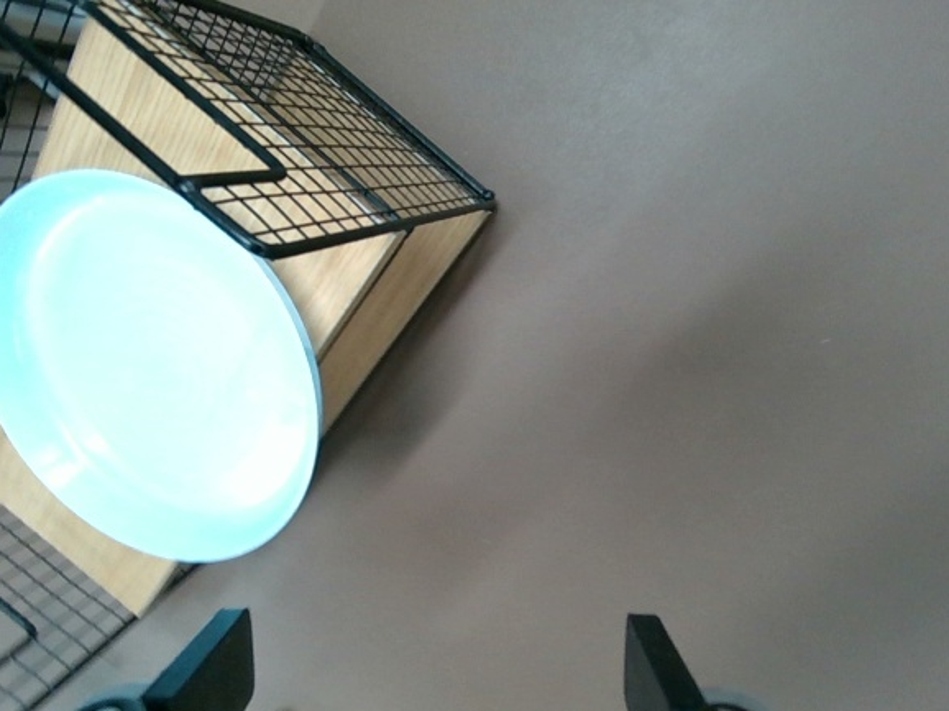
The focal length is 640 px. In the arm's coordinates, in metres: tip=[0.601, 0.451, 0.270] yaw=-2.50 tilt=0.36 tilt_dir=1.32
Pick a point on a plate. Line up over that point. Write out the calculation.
Plate: at (145, 360)
Spot straight below the gripper: (586, 350)
Error right in the image ~ -0.192 m
Error up in the image ~ 0.025 m
Image right, in the arm's axes = (cos(yaw), sin(yaw)) = (cos(-2.50), sin(-2.50)) = (-0.801, -0.598)
Image up, in the arm's axes = (-sin(yaw), cos(yaw)) = (0.598, -0.801)
Move = error right * image right + error up * image up = -0.192 * (-0.801, -0.598) + 0.025 * (0.598, -0.801) = (0.169, 0.095) m
New position = tip + move = (0.601, 0.451) + (0.169, 0.095) = (0.770, 0.546) m
Distance to move = sqrt(0.169**2 + 0.095**2) = 0.194 m
Already lined up (within 0.02 m)? 0.194 >= 0.02, so no
